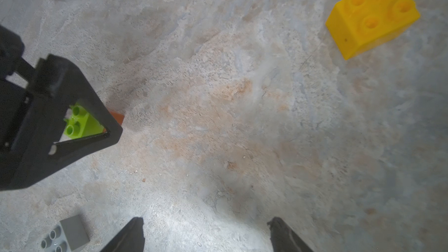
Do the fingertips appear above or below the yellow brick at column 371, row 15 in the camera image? Below
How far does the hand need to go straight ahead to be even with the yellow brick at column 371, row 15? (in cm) About 6 cm
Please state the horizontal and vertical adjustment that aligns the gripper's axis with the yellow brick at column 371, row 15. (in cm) 10 cm to the right; 10 cm up
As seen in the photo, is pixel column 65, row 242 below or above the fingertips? Below
